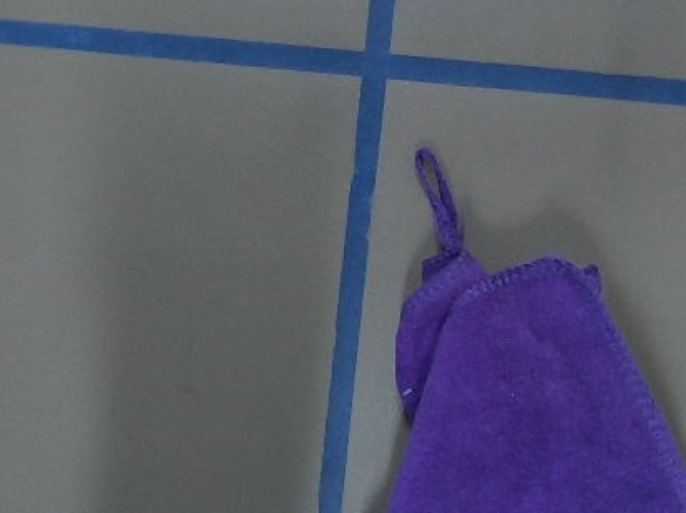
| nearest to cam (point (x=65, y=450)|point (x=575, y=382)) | Point (x=575, y=382) |
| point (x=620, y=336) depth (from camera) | 0.284 meters |
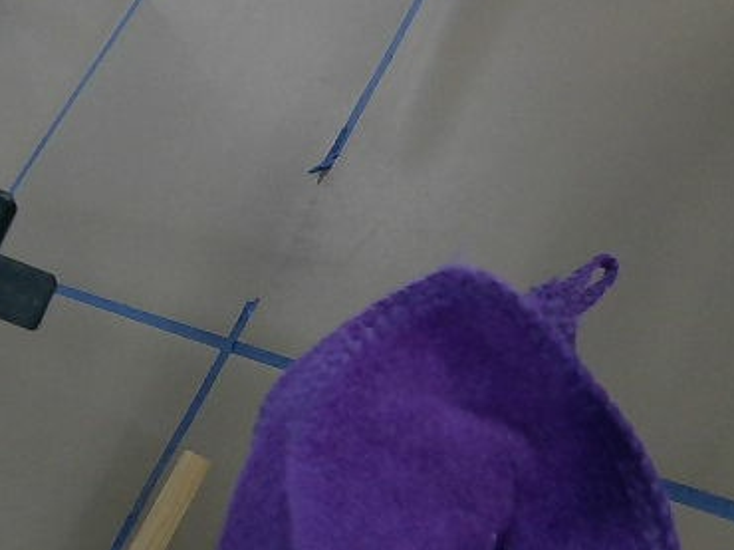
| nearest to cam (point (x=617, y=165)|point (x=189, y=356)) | Point (x=617, y=165) |
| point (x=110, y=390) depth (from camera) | 0.726 meters |
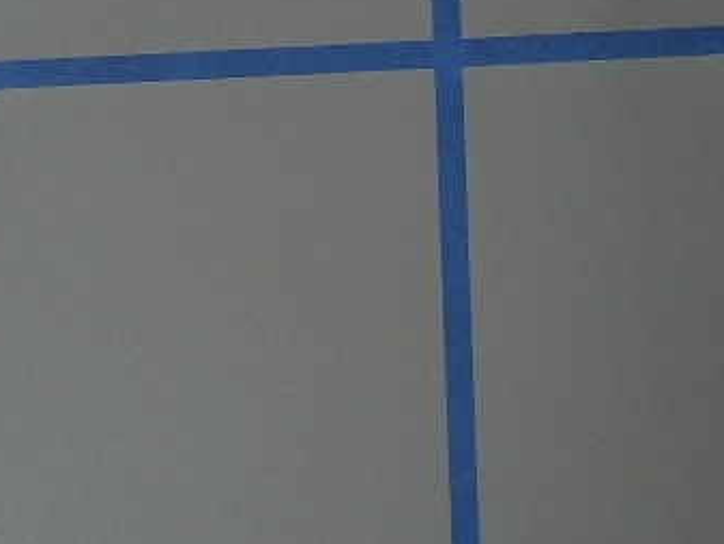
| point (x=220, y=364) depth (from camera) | 0.359 meters |
